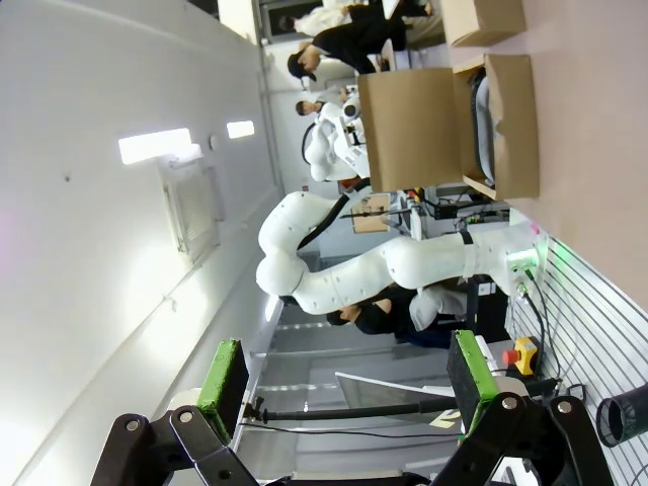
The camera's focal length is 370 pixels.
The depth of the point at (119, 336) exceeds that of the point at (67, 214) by 33 cm.
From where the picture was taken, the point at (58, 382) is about 140 cm away.
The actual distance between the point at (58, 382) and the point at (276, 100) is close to 517 cm.
